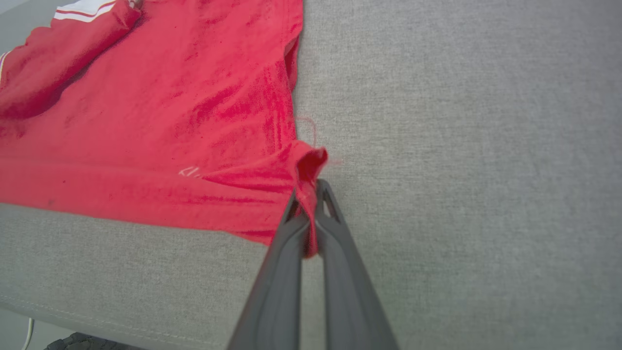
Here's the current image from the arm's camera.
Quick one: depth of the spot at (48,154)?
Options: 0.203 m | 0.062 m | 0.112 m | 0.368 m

0.203 m

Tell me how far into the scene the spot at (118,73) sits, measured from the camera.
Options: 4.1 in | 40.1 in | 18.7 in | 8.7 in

8.7 in

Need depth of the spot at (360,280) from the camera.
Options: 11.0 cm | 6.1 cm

6.1 cm

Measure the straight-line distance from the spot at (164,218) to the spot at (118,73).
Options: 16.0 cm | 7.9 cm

16.0 cm

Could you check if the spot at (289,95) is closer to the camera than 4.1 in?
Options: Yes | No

No

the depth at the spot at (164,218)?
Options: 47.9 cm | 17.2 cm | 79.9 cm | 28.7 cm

17.2 cm

